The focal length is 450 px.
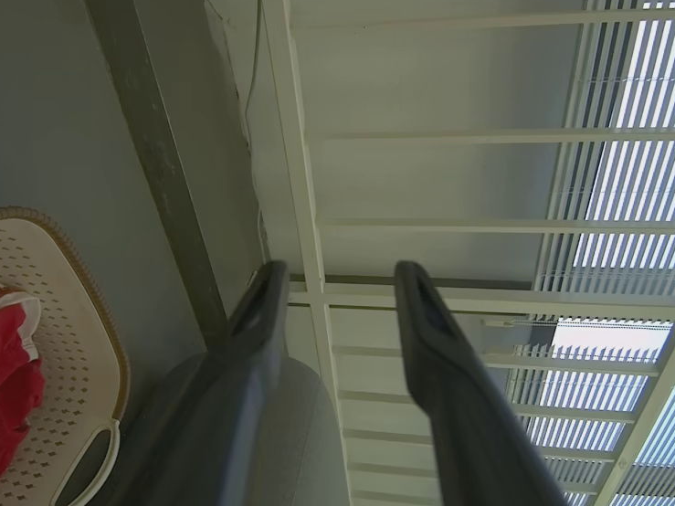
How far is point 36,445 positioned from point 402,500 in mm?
1334

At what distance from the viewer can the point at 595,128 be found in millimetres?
878

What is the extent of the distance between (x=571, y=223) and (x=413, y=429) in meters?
0.787

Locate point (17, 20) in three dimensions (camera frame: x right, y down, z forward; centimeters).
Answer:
(-38.3, -27.9, 50.6)

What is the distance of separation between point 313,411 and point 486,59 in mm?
771

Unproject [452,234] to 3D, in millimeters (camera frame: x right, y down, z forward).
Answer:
(296, -50, 1162)

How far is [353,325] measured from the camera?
4.466 ft

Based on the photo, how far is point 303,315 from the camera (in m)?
1.331

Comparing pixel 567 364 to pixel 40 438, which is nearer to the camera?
pixel 40 438

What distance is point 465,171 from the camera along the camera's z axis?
3.536 ft

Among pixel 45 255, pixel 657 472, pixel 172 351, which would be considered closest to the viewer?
pixel 45 255

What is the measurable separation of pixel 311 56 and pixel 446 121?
1.095 ft

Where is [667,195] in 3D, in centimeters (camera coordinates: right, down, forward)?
(67.3, -11.7, 91.4)

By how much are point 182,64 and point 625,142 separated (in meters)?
0.846

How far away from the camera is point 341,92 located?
1018 millimetres

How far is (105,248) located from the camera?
26.54 inches

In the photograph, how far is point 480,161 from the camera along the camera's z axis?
1.054 meters

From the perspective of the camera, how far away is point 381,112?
103.5 cm

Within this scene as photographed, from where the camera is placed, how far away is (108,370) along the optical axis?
51.5 cm

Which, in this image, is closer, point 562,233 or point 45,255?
point 45,255

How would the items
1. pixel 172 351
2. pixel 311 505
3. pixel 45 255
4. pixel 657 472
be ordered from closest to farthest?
1. pixel 45 255
2. pixel 311 505
3. pixel 172 351
4. pixel 657 472

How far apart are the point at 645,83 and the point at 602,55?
3.92 inches
